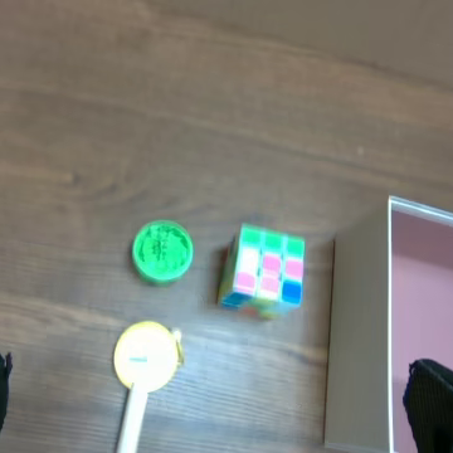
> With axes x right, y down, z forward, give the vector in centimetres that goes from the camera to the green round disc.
(-4.1, 1.6, 35.0)
